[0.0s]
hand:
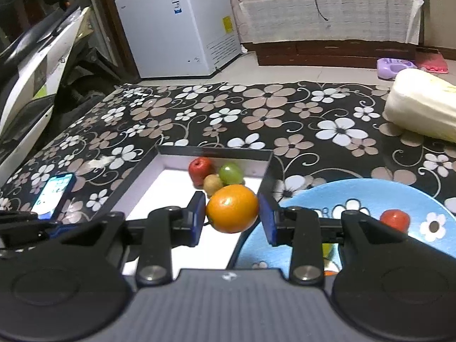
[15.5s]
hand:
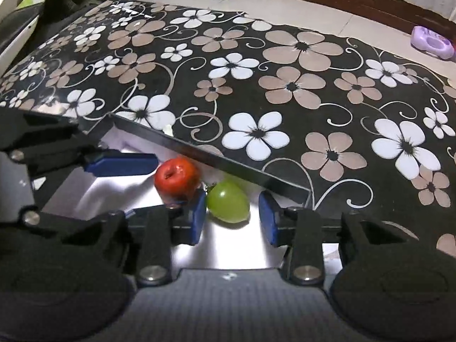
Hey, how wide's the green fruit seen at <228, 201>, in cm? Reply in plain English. About 3.1 cm, judging by the image.
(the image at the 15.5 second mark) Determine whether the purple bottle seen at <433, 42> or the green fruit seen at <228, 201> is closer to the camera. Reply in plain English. The green fruit, by the look of it.
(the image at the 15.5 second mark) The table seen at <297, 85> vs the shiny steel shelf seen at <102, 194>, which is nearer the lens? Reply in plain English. The shiny steel shelf is closest.
